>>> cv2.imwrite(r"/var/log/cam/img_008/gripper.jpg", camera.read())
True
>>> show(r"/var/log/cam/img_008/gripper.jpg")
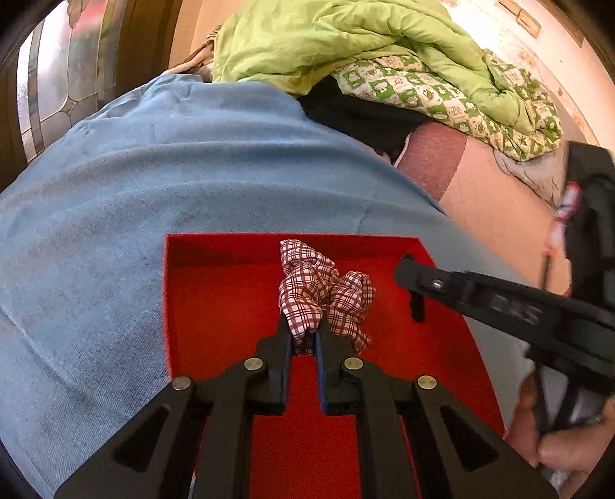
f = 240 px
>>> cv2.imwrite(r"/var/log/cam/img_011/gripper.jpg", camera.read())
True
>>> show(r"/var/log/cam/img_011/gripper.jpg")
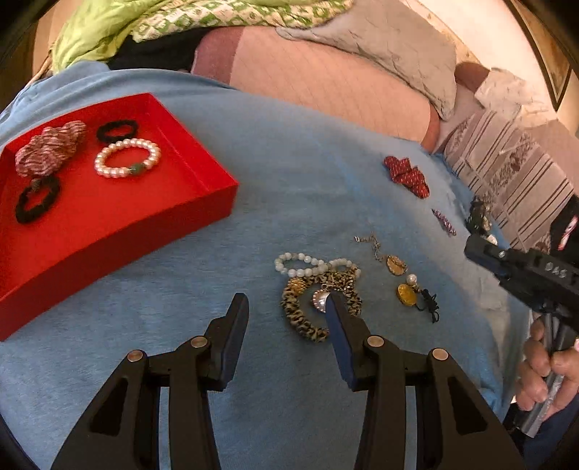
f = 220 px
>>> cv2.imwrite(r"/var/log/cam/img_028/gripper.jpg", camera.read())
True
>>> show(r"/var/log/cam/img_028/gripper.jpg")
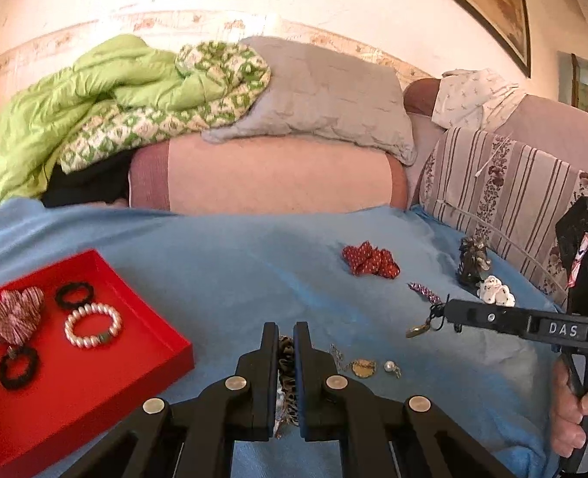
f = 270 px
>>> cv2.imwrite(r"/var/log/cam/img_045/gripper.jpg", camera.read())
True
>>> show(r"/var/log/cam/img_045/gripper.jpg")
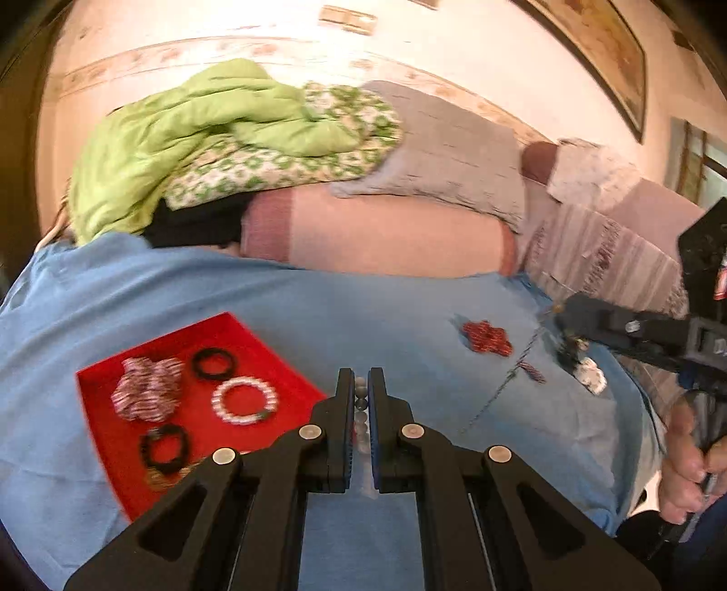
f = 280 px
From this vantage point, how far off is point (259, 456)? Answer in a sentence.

It's about 7.1cm away.

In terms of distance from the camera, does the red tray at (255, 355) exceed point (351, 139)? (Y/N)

N

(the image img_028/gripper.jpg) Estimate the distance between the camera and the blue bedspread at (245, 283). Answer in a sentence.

The depth is 35.7cm.

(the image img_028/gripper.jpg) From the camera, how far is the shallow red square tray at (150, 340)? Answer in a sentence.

It's about 23.2cm away.

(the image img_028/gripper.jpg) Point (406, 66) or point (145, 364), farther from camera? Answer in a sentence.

Point (406, 66) is further away.

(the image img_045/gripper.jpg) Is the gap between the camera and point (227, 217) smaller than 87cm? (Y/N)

Y

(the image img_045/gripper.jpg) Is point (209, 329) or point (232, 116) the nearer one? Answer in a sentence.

It looks like point (209, 329) is nearer.

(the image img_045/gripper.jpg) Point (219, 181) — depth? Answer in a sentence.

It's about 48.6cm away.

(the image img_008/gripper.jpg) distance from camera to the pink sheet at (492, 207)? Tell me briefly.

39.3cm or so.

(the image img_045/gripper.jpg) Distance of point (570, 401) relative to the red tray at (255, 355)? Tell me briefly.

53.4cm

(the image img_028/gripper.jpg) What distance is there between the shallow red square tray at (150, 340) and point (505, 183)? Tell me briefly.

~81.1cm

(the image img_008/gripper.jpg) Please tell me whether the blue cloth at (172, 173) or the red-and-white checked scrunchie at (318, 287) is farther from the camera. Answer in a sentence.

The blue cloth is further.

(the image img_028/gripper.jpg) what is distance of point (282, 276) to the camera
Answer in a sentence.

The camera is 38.6cm from point (282, 276).

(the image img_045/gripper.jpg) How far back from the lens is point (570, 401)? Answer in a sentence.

It's 38.1cm away.

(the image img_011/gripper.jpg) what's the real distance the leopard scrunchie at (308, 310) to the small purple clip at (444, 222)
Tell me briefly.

Somewhere around 32.6cm.

